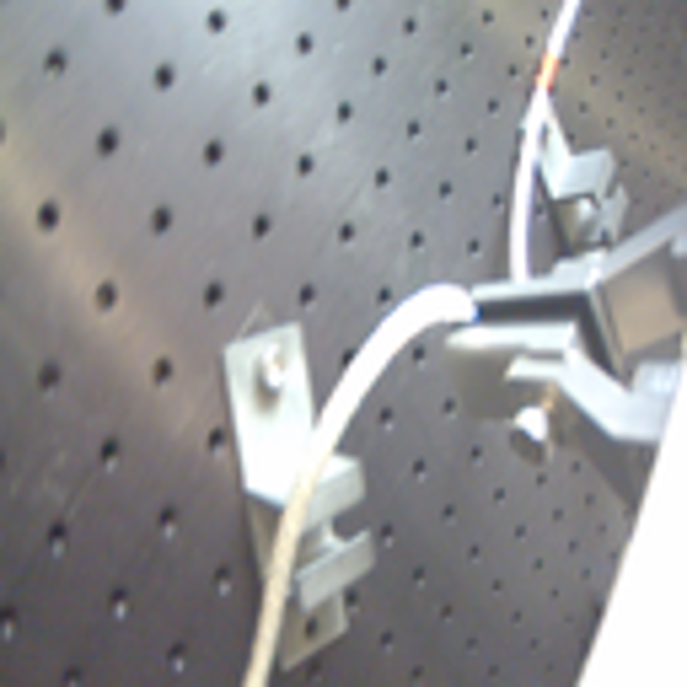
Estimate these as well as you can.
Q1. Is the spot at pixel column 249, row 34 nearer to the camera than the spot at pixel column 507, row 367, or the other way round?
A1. the spot at pixel column 507, row 367

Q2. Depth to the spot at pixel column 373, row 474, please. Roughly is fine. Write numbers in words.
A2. twenty-one centimetres

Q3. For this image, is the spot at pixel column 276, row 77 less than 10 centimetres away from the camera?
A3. no

